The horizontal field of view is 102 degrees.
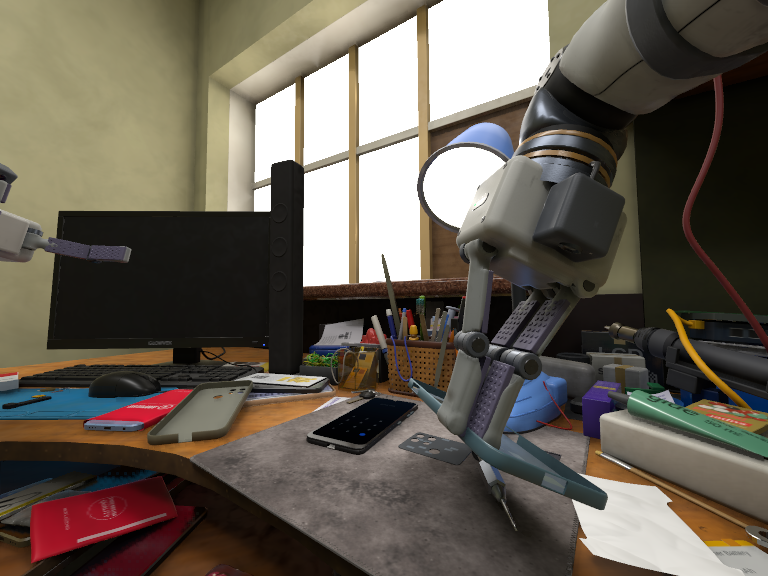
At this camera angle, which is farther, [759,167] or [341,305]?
[341,305]

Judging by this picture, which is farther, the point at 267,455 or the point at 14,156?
the point at 14,156

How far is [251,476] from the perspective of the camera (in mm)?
271

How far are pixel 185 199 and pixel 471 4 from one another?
1.34 m

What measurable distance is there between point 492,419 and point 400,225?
100.0cm

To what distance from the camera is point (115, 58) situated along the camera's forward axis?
1206 mm

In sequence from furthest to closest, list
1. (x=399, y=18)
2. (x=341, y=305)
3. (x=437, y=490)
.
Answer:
1. (x=399, y=18)
2. (x=341, y=305)
3. (x=437, y=490)

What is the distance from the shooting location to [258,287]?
684 mm

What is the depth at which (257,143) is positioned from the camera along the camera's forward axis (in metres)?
1.60

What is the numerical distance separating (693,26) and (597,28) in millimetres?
51

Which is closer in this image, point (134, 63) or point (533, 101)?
point (533, 101)

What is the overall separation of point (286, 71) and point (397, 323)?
1.38 m

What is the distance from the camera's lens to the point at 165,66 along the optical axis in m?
1.35

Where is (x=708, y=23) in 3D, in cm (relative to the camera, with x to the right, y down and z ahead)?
(12.7, -10.4, 12.2)

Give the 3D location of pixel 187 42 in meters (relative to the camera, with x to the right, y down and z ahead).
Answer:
(-0.903, -1.129, 1.435)

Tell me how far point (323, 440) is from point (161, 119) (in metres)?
1.60

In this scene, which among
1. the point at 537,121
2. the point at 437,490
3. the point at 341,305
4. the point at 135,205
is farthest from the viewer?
the point at 135,205

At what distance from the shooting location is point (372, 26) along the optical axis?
116.5 cm

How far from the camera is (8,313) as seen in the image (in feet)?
3.14

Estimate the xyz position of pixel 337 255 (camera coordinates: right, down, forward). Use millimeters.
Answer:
(-190, -133, 1276)

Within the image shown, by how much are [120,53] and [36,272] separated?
897 millimetres

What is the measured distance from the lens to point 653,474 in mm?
269

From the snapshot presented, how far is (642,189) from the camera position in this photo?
22.08 inches
